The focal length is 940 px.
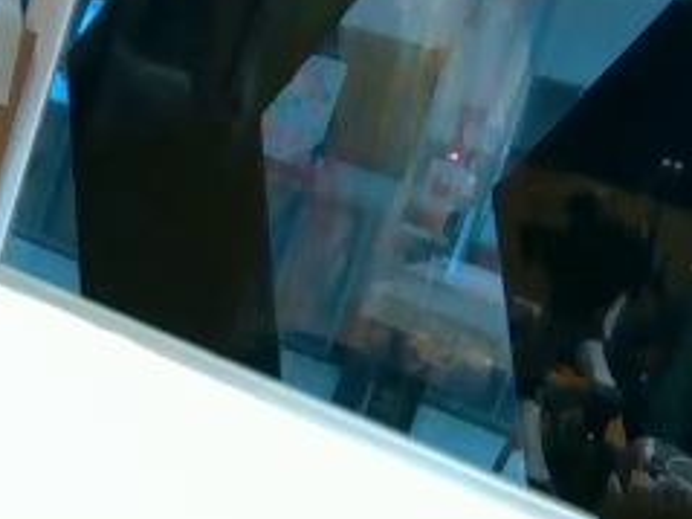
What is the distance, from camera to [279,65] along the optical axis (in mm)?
784

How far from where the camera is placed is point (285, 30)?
2.555 ft

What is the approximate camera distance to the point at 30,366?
826 mm

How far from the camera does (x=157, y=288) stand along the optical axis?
82.7cm

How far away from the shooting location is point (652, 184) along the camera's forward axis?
74.6 centimetres

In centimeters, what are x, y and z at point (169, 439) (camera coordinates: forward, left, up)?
(81.6, 15.4, -15.4)

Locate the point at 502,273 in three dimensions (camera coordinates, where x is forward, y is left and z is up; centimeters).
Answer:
(77.2, -11.5, -0.9)

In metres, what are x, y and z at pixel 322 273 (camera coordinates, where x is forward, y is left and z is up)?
(0.797, 0.022, -0.011)

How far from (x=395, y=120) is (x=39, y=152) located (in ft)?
1.072

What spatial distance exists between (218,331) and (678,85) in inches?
15.96

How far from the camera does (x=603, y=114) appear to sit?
0.745 m

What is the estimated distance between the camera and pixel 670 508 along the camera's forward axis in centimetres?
9.3

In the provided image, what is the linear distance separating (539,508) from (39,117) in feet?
1.727

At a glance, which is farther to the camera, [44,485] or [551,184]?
[44,485]

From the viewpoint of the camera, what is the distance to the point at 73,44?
819 millimetres

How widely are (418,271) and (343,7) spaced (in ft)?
0.725

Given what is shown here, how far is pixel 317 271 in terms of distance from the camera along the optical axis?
797 millimetres

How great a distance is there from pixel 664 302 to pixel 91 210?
1.538ft

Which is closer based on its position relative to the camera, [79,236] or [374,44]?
[374,44]

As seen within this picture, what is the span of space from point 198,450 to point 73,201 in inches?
9.70
